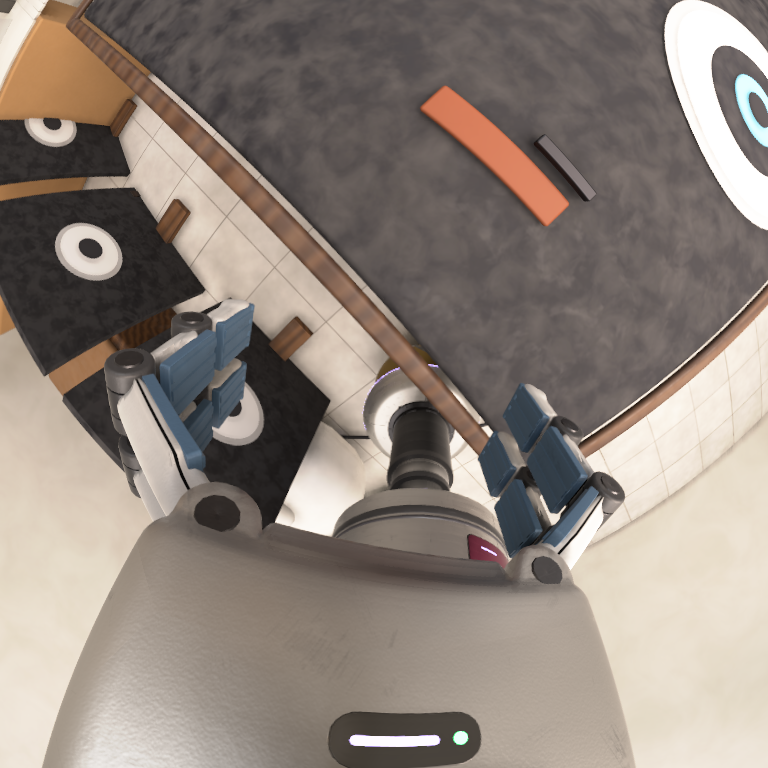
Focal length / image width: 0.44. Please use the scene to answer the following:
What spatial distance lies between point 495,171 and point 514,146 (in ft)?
0.144

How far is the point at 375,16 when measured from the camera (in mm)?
252

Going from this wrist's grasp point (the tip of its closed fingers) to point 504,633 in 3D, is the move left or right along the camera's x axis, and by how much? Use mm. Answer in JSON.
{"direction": "right", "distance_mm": 21}

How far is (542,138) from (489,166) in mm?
78

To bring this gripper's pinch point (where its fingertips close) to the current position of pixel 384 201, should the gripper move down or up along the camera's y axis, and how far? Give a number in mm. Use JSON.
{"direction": "up", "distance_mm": 232}

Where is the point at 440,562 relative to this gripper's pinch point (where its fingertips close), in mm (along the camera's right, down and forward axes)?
(13, 30, -93)

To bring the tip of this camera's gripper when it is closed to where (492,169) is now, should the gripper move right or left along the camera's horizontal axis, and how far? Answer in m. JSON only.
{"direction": "right", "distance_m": 0.135}

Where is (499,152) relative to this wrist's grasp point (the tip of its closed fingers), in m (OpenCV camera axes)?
(0.143, -0.283, 0.176)

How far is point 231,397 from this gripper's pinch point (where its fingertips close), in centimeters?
6.4

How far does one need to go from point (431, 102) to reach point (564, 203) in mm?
207

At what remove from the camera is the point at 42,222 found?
593mm

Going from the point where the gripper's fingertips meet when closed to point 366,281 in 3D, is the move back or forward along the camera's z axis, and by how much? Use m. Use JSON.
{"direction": "forward", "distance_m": 0.287}

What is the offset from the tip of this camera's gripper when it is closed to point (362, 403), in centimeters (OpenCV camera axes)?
(-8.9, 8.1, 128.3)

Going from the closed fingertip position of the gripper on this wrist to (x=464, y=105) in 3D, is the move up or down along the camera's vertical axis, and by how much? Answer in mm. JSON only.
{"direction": "up", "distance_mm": 339}

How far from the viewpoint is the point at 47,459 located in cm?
125.3

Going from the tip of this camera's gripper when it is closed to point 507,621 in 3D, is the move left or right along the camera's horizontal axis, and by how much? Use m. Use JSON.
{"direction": "right", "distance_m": 0.022}

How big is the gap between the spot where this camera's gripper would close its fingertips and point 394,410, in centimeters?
82.1

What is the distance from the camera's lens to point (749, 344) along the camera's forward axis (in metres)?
1.038

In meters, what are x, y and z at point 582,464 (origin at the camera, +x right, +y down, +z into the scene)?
(0.068, 0.028, 0.100)

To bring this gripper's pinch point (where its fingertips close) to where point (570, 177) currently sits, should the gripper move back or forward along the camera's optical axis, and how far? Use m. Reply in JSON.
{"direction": "forward", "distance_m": 0.162}
